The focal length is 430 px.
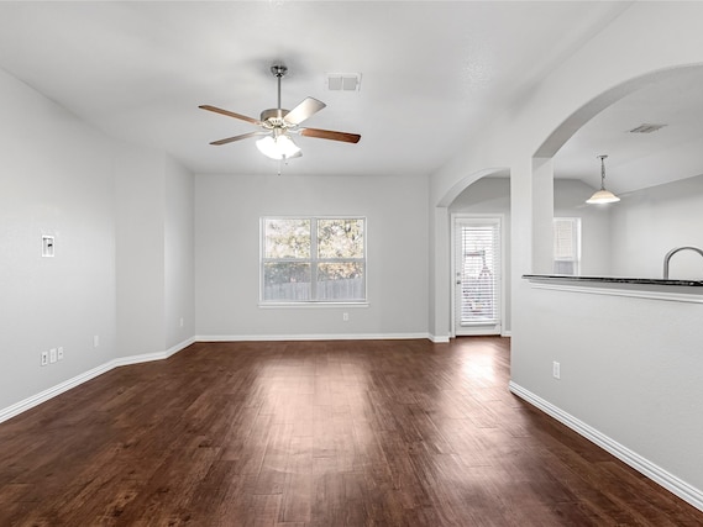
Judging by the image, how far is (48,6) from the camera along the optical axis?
99.3 inches

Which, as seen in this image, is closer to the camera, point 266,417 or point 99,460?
point 99,460

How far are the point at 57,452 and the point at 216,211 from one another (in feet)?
15.7

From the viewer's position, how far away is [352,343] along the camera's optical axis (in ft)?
22.3

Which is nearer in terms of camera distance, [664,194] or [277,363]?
[277,363]

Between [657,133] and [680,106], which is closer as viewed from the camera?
[680,106]

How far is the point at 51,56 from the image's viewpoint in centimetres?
311

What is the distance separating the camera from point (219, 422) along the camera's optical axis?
3271mm

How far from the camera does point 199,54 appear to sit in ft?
10.1

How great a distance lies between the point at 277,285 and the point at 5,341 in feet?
13.6

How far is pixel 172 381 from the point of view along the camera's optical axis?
4.47 meters

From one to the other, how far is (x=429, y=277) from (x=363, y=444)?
4.61 metres

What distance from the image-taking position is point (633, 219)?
23.6 ft

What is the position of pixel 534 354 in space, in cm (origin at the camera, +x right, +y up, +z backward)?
(156, -78, -374)

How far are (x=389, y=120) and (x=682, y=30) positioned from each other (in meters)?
2.64

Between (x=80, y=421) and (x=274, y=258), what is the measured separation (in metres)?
4.19

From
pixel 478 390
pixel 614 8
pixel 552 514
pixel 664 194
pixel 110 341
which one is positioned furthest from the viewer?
pixel 664 194

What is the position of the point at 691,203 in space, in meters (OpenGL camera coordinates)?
(4.84, 0.86, -6.27)

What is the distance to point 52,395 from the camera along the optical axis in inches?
154

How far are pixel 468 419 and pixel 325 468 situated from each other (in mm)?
1352

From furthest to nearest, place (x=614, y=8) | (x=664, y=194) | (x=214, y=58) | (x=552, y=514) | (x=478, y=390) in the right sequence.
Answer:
(x=664, y=194) → (x=478, y=390) → (x=214, y=58) → (x=614, y=8) → (x=552, y=514)

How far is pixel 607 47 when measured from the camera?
279 cm

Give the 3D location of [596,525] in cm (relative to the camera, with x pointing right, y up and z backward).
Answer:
(110, -118, -197)
